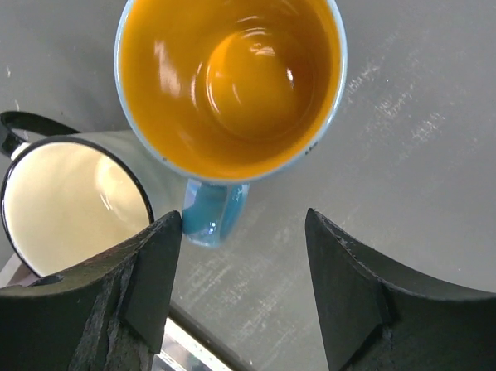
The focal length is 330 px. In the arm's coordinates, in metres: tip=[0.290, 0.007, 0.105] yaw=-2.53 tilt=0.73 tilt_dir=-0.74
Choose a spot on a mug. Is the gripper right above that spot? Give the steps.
Mug: at (230, 62)
Going straight down, the gripper lands at: (269, 182)
Error right in the picture ≈ -0.021 m
Error up in the picture ≈ 0.080 m
Picture right, in the arm's axes = (cos(yaw), sin(yaw)) = (cos(-2.53), sin(-2.53)) = (-0.819, -0.574)
Picture up, in the arm's axes = (-sin(yaw), cos(yaw)) = (0.574, -0.819)
Move = error right · picture right + error up · picture up = -0.021 · (-0.819, -0.574) + 0.080 · (0.574, -0.819) = (0.063, -0.053) m
Goal = tip + move = (0.290, 0.007) + (0.063, -0.053) = (0.353, -0.046) m
Length of the move = √(0.063² + (-0.053)²) = 0.082 m
Lined up (within 0.02 m)? 0.082 ≥ 0.02, so no
